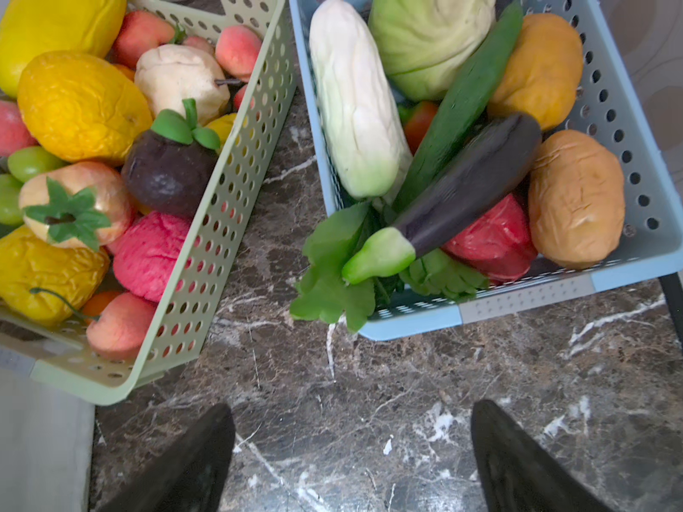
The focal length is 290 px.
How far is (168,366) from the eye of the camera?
8.55 inches

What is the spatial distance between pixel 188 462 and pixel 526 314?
25.9 centimetres

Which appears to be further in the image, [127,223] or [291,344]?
[291,344]

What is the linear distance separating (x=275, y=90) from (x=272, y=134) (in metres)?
0.04

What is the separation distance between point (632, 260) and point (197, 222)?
27.5 cm

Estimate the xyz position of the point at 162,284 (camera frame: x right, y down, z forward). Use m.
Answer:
(-0.125, 0.019, 0.208)

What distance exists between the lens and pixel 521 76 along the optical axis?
191 millimetres

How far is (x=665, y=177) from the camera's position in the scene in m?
0.17

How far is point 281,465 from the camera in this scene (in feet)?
0.79

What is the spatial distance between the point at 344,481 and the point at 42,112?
0.32 m

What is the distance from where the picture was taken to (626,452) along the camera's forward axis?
0.714 ft

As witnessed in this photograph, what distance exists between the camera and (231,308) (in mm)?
264

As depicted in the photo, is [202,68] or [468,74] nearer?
[468,74]

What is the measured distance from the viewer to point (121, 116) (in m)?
0.21

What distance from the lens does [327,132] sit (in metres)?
0.20

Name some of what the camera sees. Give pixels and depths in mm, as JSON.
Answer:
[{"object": "eggplant", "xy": [467, 186], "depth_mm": 166}, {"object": "green basket", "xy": [219, 212], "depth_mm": 216}, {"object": "blue basket", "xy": [521, 302], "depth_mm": 164}]

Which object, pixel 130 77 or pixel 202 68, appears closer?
pixel 202 68

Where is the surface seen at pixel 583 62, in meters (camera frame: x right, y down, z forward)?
(0.172, -0.129, 0.194)
